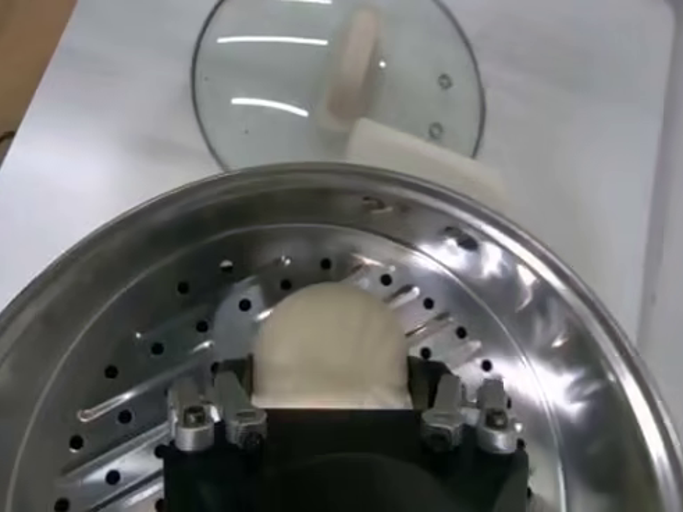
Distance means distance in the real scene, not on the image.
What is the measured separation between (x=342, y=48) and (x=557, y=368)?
0.283 metres

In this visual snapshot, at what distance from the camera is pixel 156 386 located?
0.783 feet

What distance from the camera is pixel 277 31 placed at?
17.08 inches

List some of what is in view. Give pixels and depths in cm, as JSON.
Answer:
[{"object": "steamed baozi", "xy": [330, 345], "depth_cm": 21.7}]

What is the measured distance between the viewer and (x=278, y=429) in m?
0.153

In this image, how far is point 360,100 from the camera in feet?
1.292

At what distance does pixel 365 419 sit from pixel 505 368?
132 millimetres

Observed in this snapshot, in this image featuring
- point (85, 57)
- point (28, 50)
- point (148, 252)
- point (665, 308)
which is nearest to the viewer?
point (148, 252)

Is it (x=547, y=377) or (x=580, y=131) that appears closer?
(x=547, y=377)

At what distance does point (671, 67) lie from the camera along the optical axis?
0.526 meters

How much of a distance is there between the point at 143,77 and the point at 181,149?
3.07 inches

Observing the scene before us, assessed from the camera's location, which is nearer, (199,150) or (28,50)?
(199,150)

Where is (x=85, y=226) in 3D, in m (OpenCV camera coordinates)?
(-0.217, -0.025, 0.369)

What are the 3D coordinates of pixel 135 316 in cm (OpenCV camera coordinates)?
(-11.1, 3.3, 23.7)

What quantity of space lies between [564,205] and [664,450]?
31.5cm

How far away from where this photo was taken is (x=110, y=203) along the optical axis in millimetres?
376

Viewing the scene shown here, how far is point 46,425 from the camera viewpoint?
0.735ft

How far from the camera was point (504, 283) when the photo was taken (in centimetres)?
22.6
